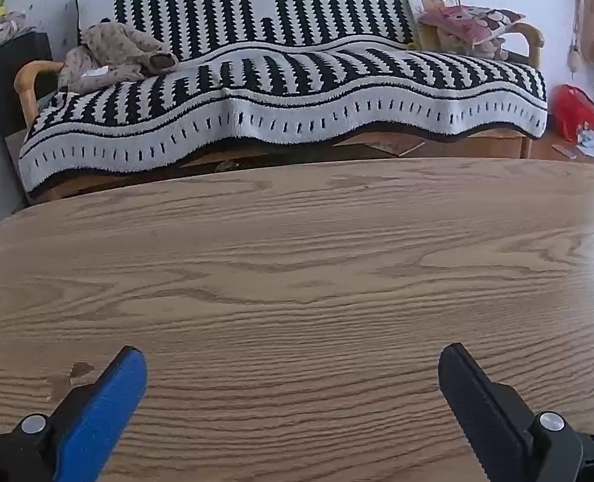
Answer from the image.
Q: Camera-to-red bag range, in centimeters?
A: 164.9 centimeters.
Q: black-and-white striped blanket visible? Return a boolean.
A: True
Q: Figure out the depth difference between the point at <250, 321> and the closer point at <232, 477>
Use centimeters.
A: 8.9 centimeters.
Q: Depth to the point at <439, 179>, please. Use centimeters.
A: 39.4 centimeters.
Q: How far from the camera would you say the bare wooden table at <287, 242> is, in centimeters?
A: 31.4 centimeters.
